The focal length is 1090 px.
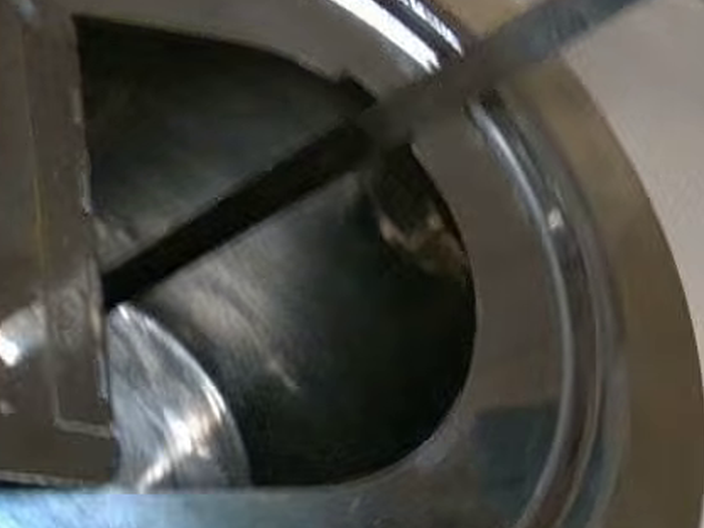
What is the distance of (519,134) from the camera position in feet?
1.157

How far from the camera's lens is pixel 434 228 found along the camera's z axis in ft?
1.057

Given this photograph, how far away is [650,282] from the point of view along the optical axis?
1.162ft

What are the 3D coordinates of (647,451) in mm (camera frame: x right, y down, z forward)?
(85, 56, 325)

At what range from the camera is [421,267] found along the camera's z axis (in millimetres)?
314

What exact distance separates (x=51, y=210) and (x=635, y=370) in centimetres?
18.0

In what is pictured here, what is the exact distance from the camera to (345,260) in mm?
302

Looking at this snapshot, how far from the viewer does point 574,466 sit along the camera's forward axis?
306 mm

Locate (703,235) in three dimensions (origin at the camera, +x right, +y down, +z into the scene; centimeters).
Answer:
(11.6, -0.8, 38.6)

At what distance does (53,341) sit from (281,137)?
9.8 cm

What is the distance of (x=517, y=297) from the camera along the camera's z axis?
0.324 m

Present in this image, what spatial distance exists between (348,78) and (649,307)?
0.116 meters

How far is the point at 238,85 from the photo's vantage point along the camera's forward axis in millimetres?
313

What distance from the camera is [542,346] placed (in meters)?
0.320

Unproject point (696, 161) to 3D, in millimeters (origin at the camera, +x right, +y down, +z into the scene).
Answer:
(117, -34, 400)

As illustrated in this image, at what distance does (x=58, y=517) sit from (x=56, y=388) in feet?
0.098
